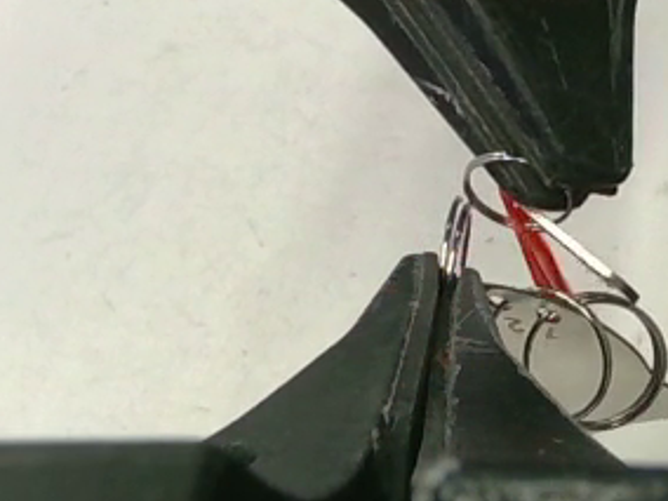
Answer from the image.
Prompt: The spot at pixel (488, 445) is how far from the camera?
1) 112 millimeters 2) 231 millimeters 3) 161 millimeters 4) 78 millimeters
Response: 4

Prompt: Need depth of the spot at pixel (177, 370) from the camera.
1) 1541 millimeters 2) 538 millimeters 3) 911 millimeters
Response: 2

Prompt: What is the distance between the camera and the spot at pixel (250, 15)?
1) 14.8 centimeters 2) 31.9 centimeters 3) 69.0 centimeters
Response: 3

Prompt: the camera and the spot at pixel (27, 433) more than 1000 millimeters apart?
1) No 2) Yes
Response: 1

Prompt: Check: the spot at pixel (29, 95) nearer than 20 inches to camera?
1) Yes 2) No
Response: 2

